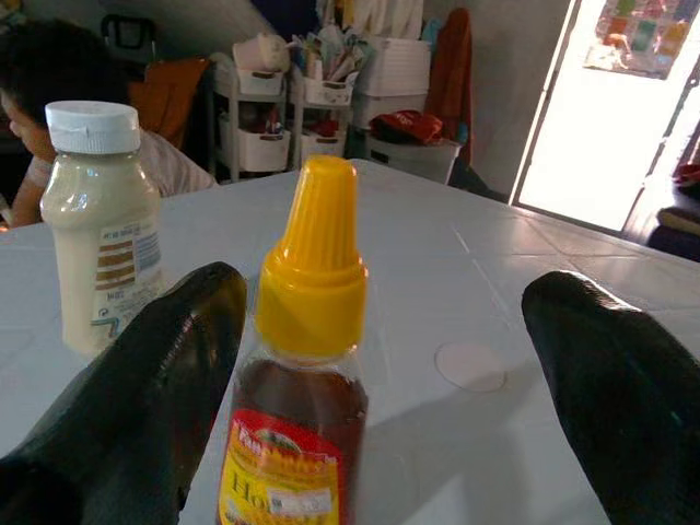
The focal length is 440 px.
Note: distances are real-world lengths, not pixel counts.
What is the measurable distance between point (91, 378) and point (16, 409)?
22.2cm

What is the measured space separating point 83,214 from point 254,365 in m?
0.142

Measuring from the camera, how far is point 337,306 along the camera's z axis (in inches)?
4.37

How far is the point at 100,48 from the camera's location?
0.787 meters

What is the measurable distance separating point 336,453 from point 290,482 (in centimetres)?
1.9

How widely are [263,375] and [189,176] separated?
890 mm

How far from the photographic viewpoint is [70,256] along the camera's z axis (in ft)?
0.744

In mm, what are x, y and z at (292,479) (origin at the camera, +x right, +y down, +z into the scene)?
(-18, 70, 139)

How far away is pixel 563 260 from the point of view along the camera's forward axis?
49.2 centimetres

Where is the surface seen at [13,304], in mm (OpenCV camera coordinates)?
(-230, 33, 301)

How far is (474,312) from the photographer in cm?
36.7

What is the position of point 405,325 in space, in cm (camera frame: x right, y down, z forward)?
(4.2, 5.2, 33.8)

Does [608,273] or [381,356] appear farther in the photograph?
[608,273]

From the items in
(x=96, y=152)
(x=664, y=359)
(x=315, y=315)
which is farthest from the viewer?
(x=96, y=152)

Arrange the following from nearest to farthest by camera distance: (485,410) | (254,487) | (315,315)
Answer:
(315,315) < (254,487) < (485,410)

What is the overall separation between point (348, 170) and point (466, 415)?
206mm

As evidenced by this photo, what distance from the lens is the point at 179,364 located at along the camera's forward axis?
66 mm

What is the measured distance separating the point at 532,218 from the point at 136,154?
52.9cm

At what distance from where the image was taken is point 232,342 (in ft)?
0.287

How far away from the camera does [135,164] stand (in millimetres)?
230

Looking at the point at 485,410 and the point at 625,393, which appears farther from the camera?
the point at 485,410

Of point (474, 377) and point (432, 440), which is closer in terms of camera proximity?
point (432, 440)

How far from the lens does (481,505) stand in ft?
0.685
